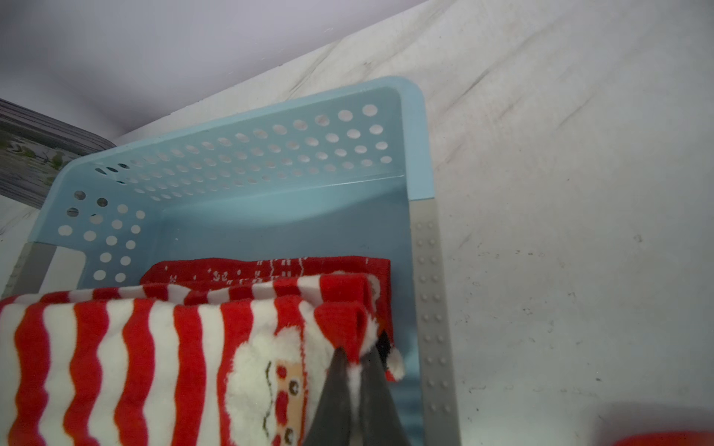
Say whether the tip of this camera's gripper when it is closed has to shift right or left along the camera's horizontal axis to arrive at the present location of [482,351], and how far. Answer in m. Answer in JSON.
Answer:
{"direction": "right", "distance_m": 0.078}

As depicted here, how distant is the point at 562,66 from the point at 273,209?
25.9cm

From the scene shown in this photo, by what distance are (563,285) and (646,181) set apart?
8.0 cm

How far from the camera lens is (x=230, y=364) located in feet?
0.424

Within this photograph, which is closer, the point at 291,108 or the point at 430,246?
the point at 430,246

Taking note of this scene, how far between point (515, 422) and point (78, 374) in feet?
0.836

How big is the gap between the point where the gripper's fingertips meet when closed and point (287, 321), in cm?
4.1

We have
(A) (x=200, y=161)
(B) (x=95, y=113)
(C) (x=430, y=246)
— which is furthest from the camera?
(B) (x=95, y=113)

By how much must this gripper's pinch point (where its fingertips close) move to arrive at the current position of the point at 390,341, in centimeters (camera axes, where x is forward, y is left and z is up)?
(5.7, -2.3, -1.9)

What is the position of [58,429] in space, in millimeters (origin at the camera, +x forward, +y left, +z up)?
(147, 173, -116)

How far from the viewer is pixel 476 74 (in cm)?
21.5

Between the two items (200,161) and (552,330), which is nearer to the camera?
(552,330)

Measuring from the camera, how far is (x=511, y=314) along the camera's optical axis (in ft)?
0.503

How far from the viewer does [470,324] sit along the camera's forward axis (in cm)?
15.8

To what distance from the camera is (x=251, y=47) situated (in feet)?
0.978

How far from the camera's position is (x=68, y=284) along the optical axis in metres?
0.207

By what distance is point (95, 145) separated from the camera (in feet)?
1.000

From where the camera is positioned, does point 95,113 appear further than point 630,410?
Yes

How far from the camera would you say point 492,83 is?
0.681 ft

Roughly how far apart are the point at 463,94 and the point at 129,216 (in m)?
0.331

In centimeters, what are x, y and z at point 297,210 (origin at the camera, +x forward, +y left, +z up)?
(22.1, 4.8, 0.6)

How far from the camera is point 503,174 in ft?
0.594

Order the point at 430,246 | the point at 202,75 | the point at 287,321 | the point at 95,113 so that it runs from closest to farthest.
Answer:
the point at 430,246 < the point at 287,321 < the point at 202,75 < the point at 95,113

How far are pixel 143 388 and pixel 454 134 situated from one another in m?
0.262

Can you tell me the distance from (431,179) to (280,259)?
13.1 centimetres

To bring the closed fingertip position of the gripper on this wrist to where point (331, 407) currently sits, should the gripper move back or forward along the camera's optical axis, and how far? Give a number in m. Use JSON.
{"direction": "back", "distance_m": 0.029}

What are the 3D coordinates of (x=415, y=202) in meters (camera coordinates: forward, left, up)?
(0.106, -0.027, 0.006)
